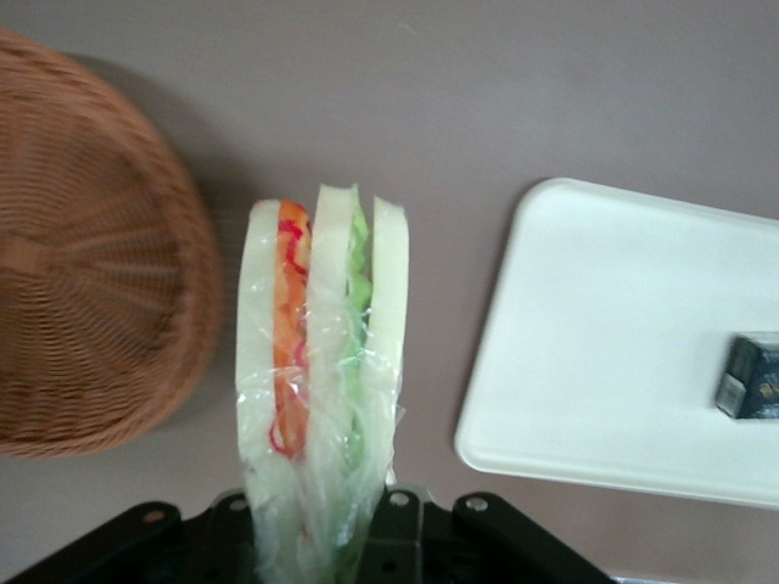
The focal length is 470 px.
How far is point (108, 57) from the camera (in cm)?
31.9
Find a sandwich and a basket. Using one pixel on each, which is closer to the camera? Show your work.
Sandwich: pixel (318, 364), depth ~ 12.1 cm
Basket: pixel (87, 243), depth ~ 34.0 cm
Compare the depths: 12.1 < 34.0
Closer: sandwich
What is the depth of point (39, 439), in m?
0.35
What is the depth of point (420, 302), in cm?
38.0
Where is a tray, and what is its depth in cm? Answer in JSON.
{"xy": [584, 364], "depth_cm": 40.3}
